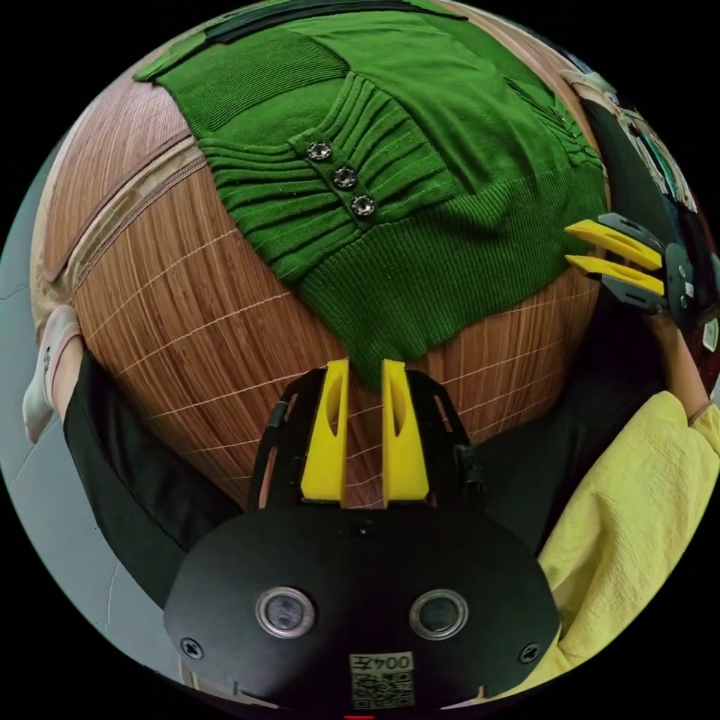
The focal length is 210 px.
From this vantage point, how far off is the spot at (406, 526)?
Roughly 1.8 inches

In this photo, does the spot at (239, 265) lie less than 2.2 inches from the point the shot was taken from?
No

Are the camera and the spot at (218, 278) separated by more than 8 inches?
No

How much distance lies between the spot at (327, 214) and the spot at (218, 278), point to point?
Roughly 3.9 inches

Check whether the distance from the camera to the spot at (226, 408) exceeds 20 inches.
No

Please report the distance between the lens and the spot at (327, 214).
Roughly 4.9 inches

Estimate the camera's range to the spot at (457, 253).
Roughly 5.9 inches

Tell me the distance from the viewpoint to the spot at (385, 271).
Roughly 5.9 inches

